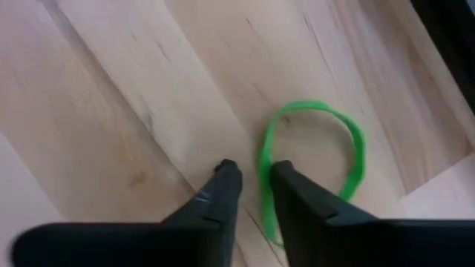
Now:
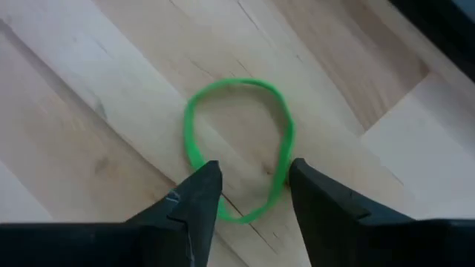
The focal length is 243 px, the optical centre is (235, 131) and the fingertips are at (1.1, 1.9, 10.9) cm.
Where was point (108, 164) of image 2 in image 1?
[145, 179]
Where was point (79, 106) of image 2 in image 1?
[126, 114]
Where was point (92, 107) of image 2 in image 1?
[140, 117]
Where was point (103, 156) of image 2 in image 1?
[141, 170]
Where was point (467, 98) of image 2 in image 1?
out of view
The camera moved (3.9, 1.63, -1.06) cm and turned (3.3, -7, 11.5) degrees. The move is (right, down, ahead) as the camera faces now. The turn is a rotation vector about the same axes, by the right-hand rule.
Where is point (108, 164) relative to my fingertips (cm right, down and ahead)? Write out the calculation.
Match in image 1: (145, 179)
Lens distortion: small
Corrected for the turn = (145, 179) rotated by (-3.3, 7, -11.5) degrees = (189, 206)
Shift in x = 189 - 108 = 81 px
Pixels from centre = 189 - 235 = -46 px
Depth = (focal length × move right - pixels from centre × move ahead) / shift = (243 × 3.9 - (-46) × (-1.06)) / 81 = (947.7 - 48.76) / 81 = 898.94 / 81 = 11.1 cm
Right of the camera = (x - centre x) × depth / focal length = (108 - 235) × 11.1 / 243 = -5.8 cm
Down from the camera = (y - centre y) × depth / focal length = (164 - 131) × 11.1 / 243 = 1.5 cm
Offset = (right, down, depth) - fingertips = (-5.8, 1.5, 11.1) - (1.1, 1.9, 10.9) = (-6.9, -0.4, 0.2) cm
Between the fingers? no
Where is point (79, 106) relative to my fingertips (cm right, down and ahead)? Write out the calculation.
Match in image 1: (126, 114)
Lens distortion: small
Corrected for the turn = (126, 114) rotated by (-3.3, 7, -11.5) degrees = (160, 147)
Shift in x = 160 - 79 = 81 px
Pixels from centre = 160 - 235 = -75 px
Depth = (focal length × move right - pixels from centre × move ahead) / shift = (243 × 3.9 - (-75) × (-1.06)) / 81 = (947.7 - 79.5) / 81 = 868.2 / 81 = 10.7 cm
Right of the camera = (x - centre x) × depth / focal length = (79 - 235) × 10.7 / 243 = -6.9 cm
Down from the camera = (y - centre y) × depth / focal length = (106 - 131) × 10.7 / 243 = -1.1 cm
Offset = (right, down, depth) - fingertips = (-6.9, -1.1, 10.7) - (1.1, 1.9, 10.9) = (-8.0, -3.0, -0.2) cm
Between the fingers? no
